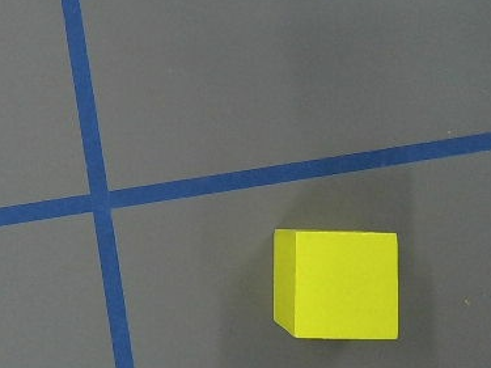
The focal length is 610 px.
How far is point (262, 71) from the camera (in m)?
0.340
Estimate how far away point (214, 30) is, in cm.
34.0
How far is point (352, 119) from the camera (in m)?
0.341
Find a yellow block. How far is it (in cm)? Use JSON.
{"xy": [335, 278], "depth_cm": 28.8}
